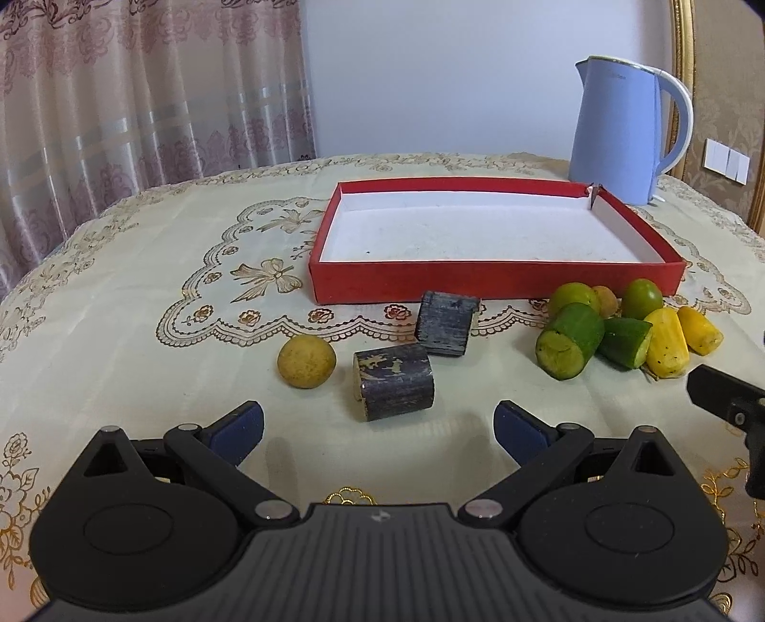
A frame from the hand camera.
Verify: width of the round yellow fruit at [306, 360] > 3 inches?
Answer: Nope.
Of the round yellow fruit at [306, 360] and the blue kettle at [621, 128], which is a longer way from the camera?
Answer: The blue kettle.
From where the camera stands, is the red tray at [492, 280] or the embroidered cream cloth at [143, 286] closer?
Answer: The red tray.
